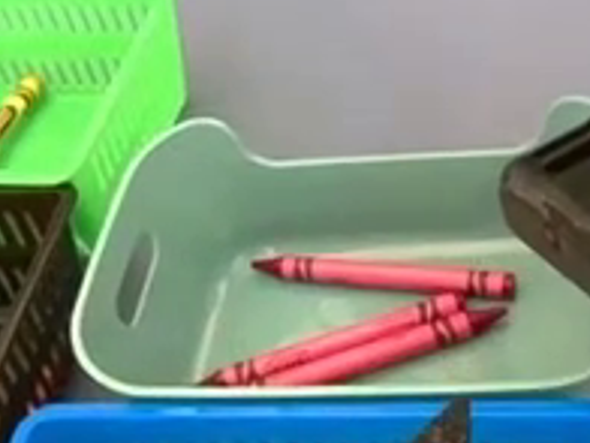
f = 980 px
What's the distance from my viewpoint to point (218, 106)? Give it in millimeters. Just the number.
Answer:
414
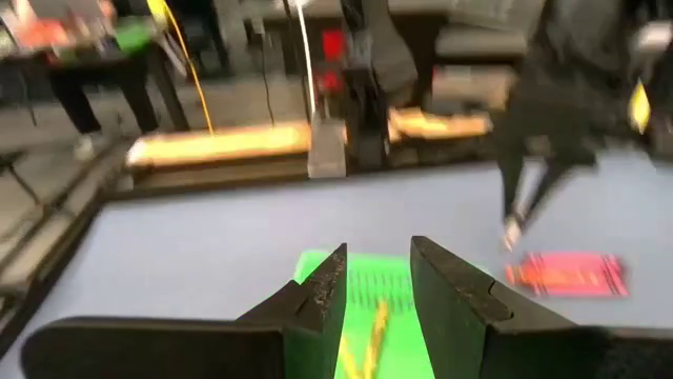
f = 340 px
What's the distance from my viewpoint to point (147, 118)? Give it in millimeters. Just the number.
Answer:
1943
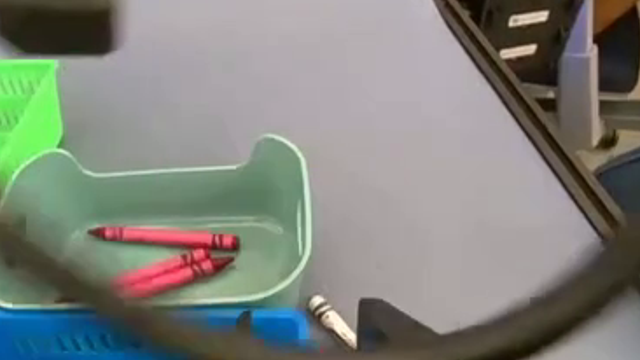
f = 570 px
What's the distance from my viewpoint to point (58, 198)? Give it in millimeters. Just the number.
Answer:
304
